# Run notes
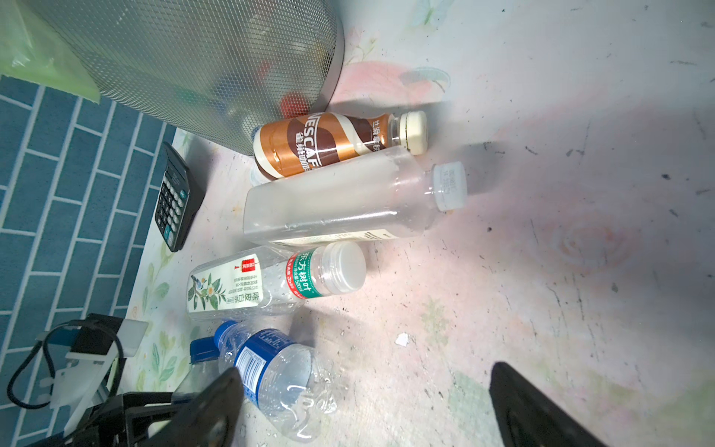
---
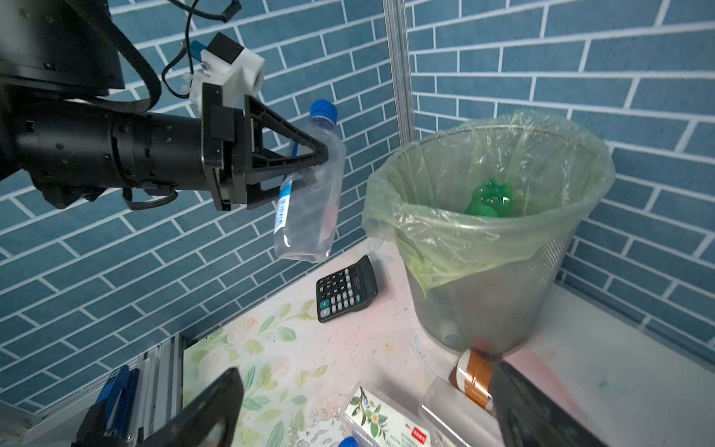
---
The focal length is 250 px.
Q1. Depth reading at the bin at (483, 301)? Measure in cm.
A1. approximately 32.6 centimeters

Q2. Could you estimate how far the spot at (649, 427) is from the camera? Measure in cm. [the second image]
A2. approximately 32.1 centimeters

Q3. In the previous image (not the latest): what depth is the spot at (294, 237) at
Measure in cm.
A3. approximately 22.6 centimeters

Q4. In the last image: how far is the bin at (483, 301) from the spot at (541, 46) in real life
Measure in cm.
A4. approximately 36.5 centimeters

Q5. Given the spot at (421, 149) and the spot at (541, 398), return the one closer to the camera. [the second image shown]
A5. the spot at (541, 398)

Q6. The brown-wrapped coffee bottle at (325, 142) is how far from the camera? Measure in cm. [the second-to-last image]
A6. approximately 21.9 centimeters

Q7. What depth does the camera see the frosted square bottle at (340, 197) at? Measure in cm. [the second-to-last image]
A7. approximately 19.4 centimeters

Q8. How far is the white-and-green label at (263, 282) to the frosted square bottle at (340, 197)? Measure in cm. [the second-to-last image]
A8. approximately 9.9 centimeters

